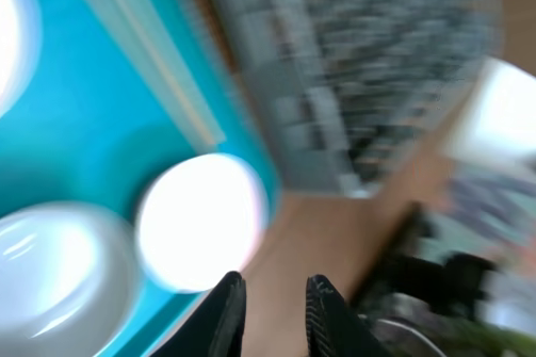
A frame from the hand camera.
Q: How far away from the fingertips is the small round white bowl at (37, 280)? Roughly is fine.
A: 0.25 m
